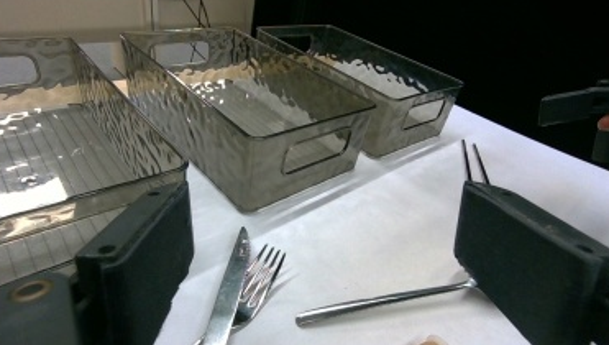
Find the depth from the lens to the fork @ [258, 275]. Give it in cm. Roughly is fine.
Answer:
Roughly 26 centimetres.
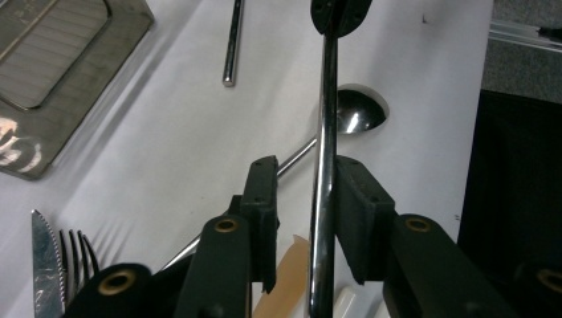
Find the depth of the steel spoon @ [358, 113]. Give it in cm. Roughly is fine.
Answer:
Roughly 18 centimetres.
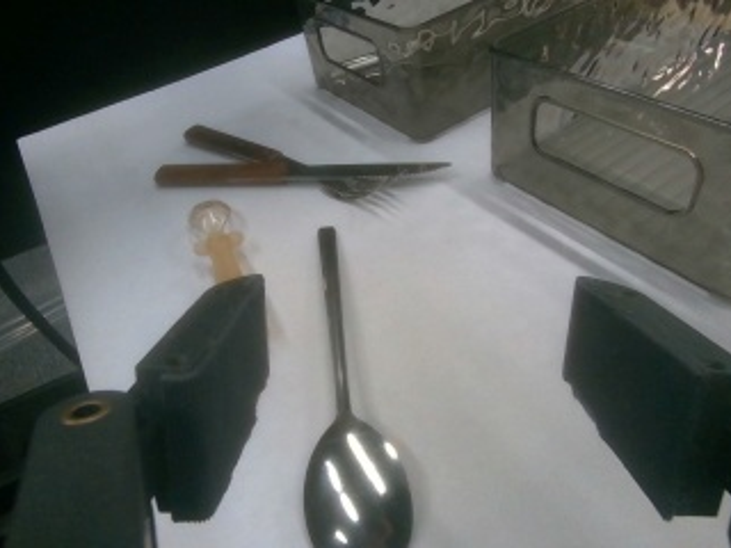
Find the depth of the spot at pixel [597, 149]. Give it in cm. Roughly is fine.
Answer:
Roughly 30 centimetres.
